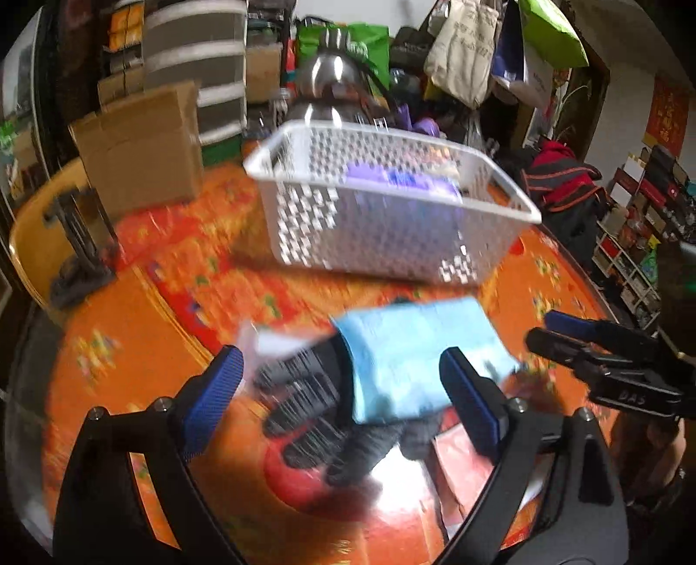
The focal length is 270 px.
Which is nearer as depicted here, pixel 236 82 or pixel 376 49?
pixel 236 82

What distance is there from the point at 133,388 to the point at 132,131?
35.7 cm

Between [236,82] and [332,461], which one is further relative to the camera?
[236,82]

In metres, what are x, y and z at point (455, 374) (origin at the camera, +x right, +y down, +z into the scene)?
(0.044, 0.038, 0.091)

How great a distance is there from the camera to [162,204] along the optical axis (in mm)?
381

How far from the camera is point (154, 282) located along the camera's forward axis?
268 mm

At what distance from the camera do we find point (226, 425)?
17.7cm

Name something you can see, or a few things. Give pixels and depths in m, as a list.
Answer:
- light blue cloth [408,355]: 0.178 m
- dark glove [304,404]: 0.180 m
- white basket [391,208]: 0.223 m

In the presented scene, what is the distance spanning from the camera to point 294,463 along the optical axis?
0.153 metres

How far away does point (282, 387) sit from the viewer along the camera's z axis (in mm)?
185

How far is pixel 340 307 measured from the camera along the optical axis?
276mm

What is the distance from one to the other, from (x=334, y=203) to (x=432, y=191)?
10.0cm

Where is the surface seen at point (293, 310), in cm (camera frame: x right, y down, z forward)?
(-4.8, 3.4, 26.7)

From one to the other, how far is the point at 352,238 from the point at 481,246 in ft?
0.440

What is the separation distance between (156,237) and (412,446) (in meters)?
0.406

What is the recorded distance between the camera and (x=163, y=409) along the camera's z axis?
64 mm

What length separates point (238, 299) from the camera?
0.268 metres

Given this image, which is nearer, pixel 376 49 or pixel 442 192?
pixel 442 192
